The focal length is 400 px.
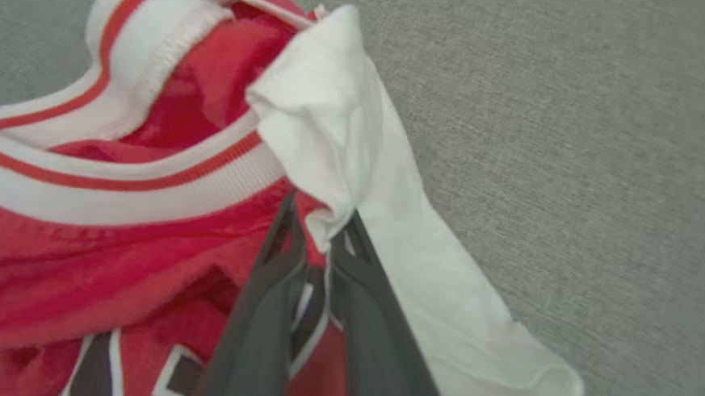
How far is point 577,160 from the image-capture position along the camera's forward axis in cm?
17.3

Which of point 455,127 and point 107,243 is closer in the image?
point 107,243

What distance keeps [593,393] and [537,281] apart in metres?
0.040

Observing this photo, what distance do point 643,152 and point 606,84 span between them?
0.110 feet

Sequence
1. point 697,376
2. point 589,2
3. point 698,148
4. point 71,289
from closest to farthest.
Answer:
point 71,289 < point 697,376 < point 698,148 < point 589,2

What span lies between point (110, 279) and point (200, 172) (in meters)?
0.041

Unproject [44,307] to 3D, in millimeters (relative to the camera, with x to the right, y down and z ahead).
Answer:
(-91, 33, 108)

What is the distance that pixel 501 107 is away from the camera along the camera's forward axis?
181 mm

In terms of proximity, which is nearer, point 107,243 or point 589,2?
point 107,243

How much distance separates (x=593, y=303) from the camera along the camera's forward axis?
15.9cm

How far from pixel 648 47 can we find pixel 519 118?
72 mm

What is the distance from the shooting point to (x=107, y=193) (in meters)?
0.106

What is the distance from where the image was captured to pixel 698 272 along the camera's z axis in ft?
0.528

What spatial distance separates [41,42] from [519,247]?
0.904ft

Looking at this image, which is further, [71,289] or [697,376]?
[697,376]

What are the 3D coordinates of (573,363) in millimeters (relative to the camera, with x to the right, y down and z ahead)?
(78, 59, 155)

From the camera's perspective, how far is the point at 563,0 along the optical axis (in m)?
0.197

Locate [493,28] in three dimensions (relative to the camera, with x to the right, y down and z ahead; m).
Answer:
(0.067, -0.081, 0.193)

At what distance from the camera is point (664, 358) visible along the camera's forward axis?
6.07 inches

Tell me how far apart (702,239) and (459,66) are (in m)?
0.115

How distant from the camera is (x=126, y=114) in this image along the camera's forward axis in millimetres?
117

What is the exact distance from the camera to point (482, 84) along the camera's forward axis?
184mm

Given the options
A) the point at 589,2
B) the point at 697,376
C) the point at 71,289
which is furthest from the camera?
the point at 589,2
